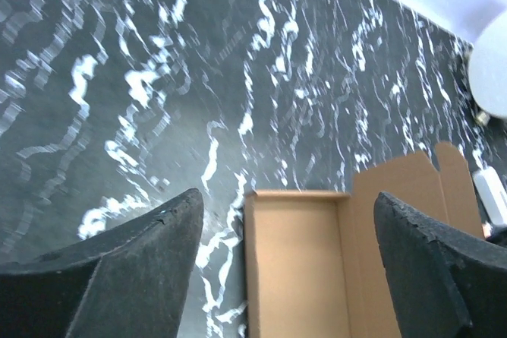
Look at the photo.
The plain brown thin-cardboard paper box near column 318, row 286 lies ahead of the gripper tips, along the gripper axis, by five centimetres.
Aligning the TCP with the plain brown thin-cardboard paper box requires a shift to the right.
